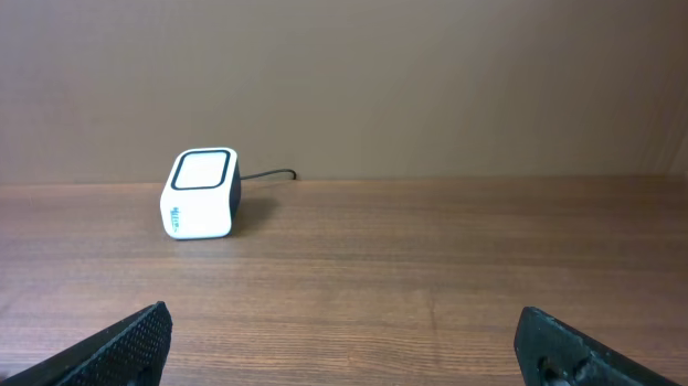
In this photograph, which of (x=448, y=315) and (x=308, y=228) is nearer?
(x=448, y=315)

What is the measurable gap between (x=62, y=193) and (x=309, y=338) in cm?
57.6

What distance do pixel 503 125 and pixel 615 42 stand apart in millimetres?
187

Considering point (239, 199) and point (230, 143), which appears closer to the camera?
point (239, 199)

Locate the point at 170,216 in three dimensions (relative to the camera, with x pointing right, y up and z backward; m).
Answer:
(-0.223, -0.030, -0.459)

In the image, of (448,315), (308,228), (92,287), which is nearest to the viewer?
(448,315)

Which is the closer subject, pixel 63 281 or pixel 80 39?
pixel 63 281

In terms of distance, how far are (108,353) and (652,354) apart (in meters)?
0.387

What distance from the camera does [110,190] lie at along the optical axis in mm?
635

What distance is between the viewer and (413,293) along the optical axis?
1.208ft

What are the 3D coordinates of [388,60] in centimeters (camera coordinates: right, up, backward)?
(6.7, 20.3, -54.4)

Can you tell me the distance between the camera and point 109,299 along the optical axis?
1.239 ft

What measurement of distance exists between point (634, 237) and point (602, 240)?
4.3cm

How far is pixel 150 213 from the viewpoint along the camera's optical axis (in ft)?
1.798

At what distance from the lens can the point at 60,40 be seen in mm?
552

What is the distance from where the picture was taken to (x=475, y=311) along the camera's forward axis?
1.120 feet

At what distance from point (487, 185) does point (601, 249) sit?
19.7 cm

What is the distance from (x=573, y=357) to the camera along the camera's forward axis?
0.072 meters

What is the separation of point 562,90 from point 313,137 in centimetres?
40.1

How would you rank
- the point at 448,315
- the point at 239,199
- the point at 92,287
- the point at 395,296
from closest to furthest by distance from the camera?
the point at 448,315
the point at 395,296
the point at 92,287
the point at 239,199

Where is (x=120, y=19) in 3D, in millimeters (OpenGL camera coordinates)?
(-336, 262, -533)

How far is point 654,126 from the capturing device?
1.872 feet

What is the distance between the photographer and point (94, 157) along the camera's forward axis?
64.3 cm
